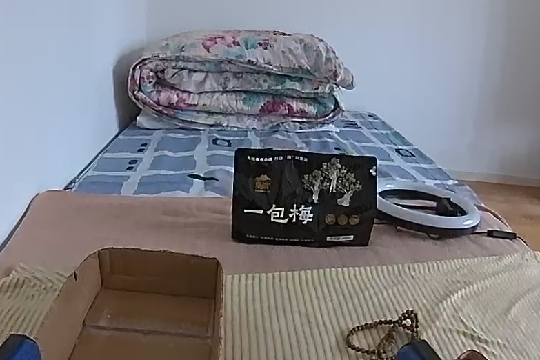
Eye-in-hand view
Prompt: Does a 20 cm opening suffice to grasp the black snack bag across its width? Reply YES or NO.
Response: YES.

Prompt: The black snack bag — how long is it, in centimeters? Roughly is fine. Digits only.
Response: 23

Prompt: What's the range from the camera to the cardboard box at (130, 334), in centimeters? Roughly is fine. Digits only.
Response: 47

